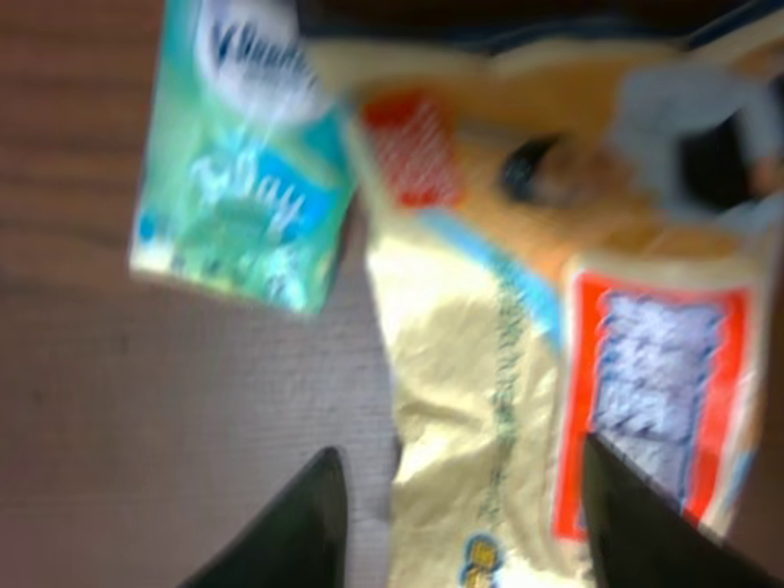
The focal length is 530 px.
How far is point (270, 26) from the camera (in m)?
0.115
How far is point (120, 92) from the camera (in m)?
0.144
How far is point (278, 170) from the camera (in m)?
0.125
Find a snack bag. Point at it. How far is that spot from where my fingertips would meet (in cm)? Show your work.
Where the fingertips would meet: at (448, 486), depth ≈ 9.5 cm
Snack bag: at (249, 173), depth ≈ 12.4 cm
Ahead = object depth − fingertip depth = 12.4 − 9.5 = 2.9 cm
Right of the fingertips ≈ -4.7 cm
Down from the fingertips ≈ -6.2 cm
Straight-line distance = √(ahead² + right² + down²) = √(2.9² + (-4.7)² + (-6.2)²) = 8.3 cm
